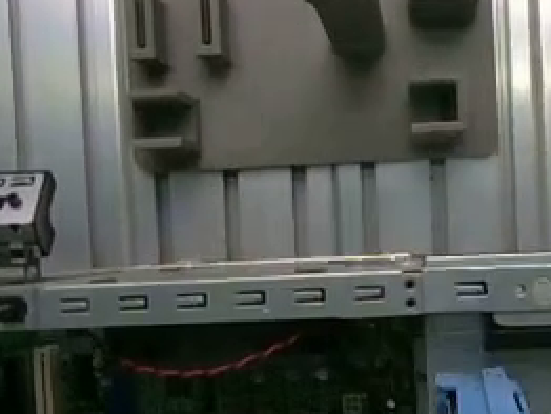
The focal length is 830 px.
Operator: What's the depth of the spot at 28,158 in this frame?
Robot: I'd estimate 51.8 cm.
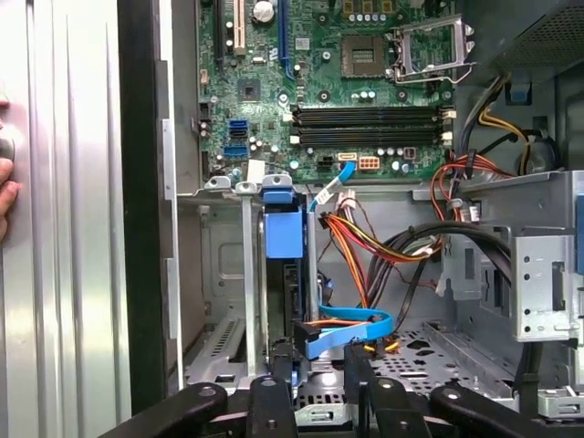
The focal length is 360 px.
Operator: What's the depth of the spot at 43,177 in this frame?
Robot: I'd estimate 37.1 cm.
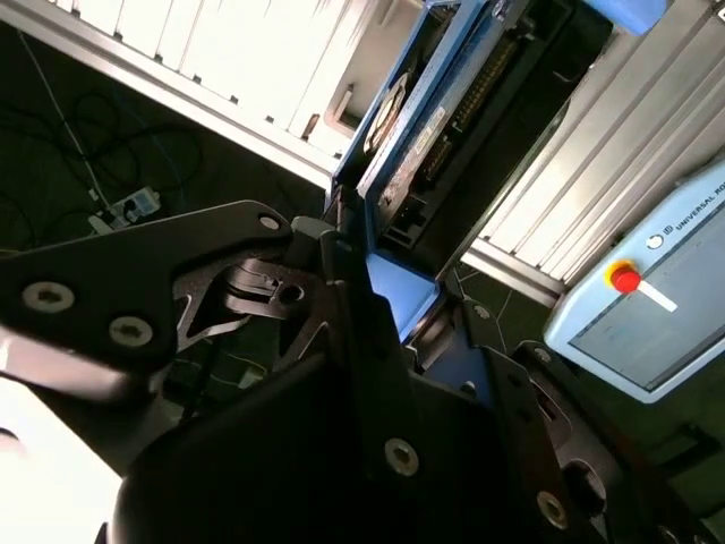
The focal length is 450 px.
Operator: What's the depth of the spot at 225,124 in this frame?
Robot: I'd estimate 46.1 cm.
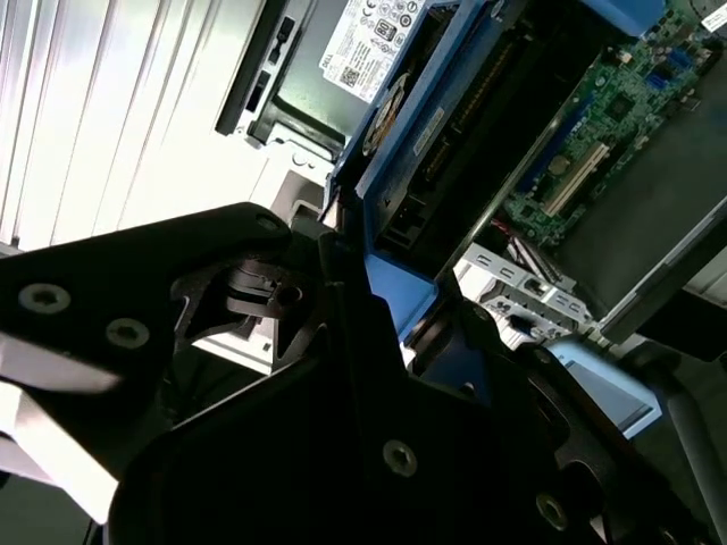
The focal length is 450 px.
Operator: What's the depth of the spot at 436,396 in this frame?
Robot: I'd estimate 8.4 cm.
